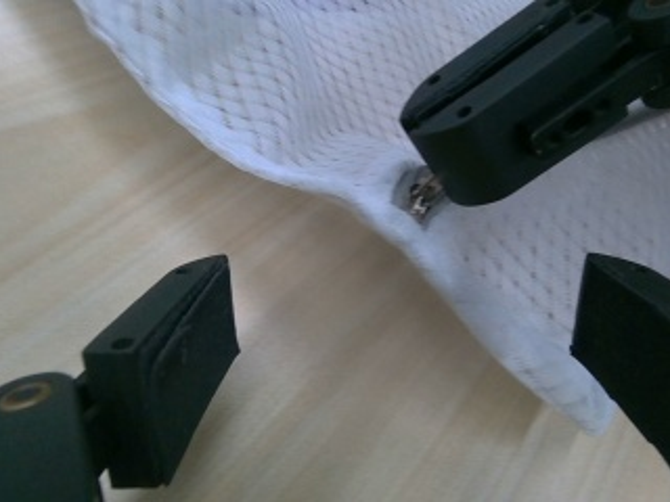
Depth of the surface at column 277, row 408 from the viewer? ~12.9 centimetres
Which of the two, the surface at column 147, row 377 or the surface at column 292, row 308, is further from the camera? the surface at column 292, row 308
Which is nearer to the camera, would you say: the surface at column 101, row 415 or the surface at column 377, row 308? the surface at column 101, row 415
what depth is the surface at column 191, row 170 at ~15.6 centimetres
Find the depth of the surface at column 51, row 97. ~15.4 centimetres
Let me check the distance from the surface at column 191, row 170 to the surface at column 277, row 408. ~8.3 centimetres
